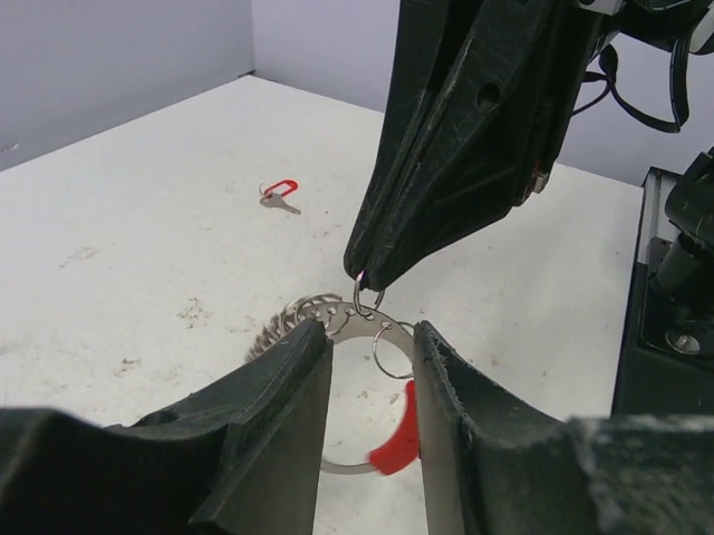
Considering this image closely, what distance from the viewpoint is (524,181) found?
0.202 meters

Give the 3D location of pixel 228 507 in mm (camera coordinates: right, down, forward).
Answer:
(-16, 30, 60)

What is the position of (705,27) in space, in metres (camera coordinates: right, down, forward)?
(0.168, -0.116, 0.222)

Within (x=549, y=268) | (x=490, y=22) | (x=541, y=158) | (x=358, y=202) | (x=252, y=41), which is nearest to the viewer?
(x=490, y=22)

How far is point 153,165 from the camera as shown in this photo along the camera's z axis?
630 mm

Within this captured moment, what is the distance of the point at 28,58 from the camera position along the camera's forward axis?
622 mm

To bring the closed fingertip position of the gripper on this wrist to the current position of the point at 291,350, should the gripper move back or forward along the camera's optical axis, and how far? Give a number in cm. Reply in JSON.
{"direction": "back", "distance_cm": 3.7}

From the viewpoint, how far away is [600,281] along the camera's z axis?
49.9cm

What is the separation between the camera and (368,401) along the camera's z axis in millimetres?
369

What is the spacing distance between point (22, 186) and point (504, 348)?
561mm

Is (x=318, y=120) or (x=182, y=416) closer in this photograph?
(x=182, y=416)

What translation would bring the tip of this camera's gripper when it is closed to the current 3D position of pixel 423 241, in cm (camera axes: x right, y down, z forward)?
(2.2, -2.9, 3.6)

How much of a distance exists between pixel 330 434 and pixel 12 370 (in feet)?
0.807

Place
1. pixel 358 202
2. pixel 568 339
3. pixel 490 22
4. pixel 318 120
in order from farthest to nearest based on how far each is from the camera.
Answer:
pixel 318 120
pixel 358 202
pixel 568 339
pixel 490 22

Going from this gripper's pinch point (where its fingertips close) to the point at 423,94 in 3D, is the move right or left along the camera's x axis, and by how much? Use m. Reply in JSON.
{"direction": "right", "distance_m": 0.021}

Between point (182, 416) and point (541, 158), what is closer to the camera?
point (182, 416)

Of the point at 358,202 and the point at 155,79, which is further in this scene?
the point at 155,79

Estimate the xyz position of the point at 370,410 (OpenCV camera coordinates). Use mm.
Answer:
(11, 108, 363)

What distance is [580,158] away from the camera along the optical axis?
2.461ft

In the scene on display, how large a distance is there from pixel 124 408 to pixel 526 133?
1.072ft

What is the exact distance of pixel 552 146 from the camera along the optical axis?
0.201 m

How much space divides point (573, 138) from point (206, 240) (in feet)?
1.889

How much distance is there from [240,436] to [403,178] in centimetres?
13.2

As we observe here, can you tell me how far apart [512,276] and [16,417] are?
49.6cm

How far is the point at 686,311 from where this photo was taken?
1.480 feet

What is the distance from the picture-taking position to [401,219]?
0.584 ft

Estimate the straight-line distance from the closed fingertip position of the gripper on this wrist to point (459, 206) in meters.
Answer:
0.071
